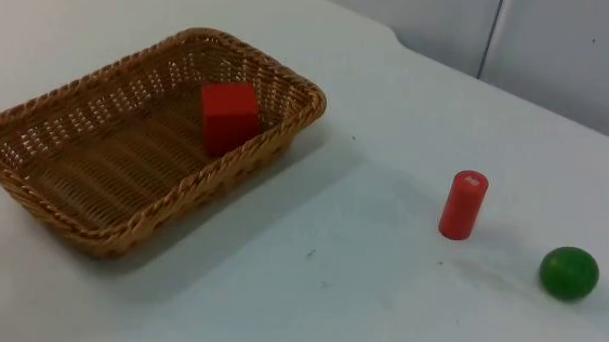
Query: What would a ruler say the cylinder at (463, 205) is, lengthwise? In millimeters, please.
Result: 65 millimeters.
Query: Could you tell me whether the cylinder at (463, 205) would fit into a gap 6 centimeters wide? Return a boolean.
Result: True
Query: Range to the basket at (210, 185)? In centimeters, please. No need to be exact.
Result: 56 centimeters.
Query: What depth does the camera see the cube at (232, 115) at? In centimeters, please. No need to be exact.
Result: 60 centimeters.
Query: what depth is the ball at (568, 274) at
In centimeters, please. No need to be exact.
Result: 53 centimeters.
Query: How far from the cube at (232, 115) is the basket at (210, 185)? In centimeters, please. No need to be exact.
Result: 8 centimeters.
